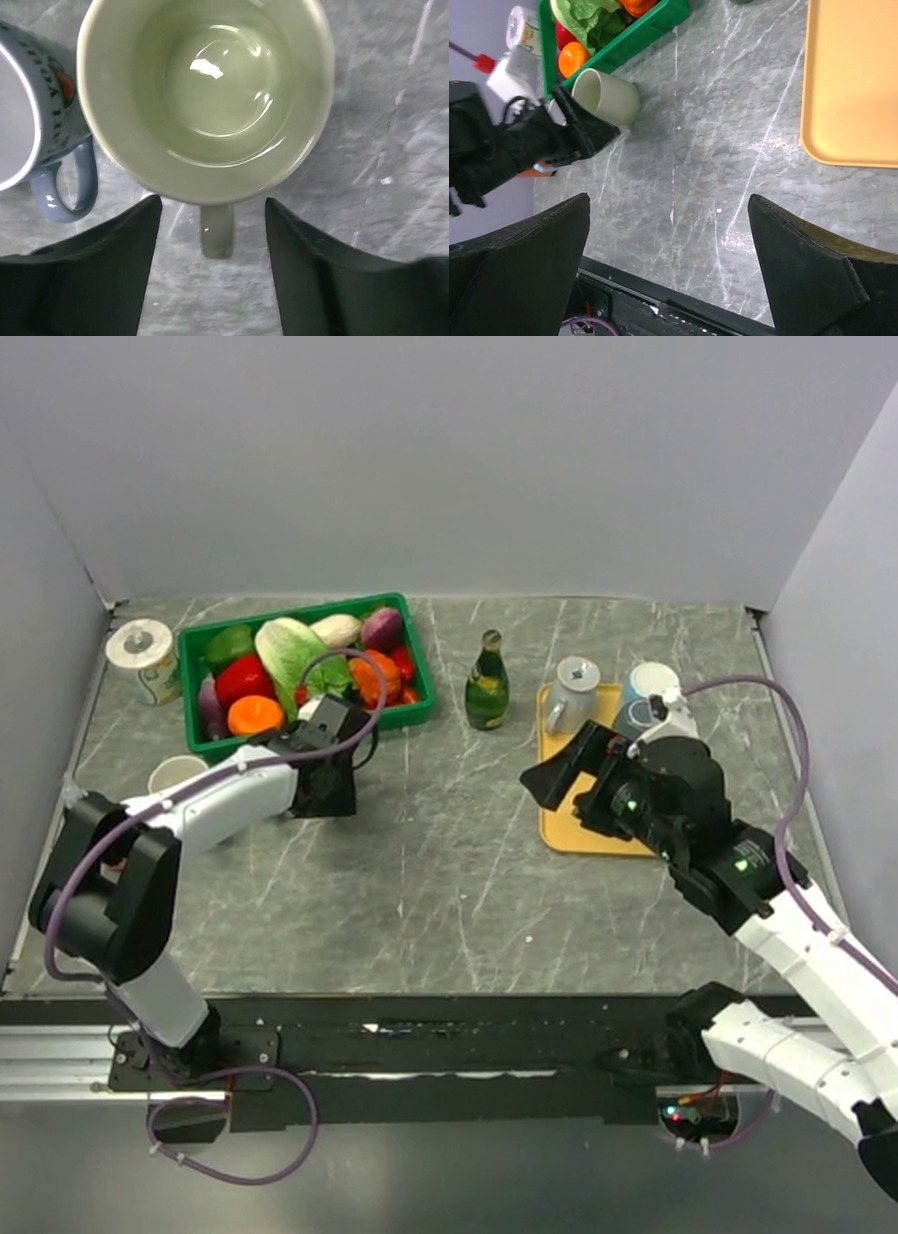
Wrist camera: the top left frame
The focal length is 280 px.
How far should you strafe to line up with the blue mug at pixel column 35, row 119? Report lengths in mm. Left by 62 millimetres
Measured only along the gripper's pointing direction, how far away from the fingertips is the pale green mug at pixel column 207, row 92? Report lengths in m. Approximately 0.070 metres
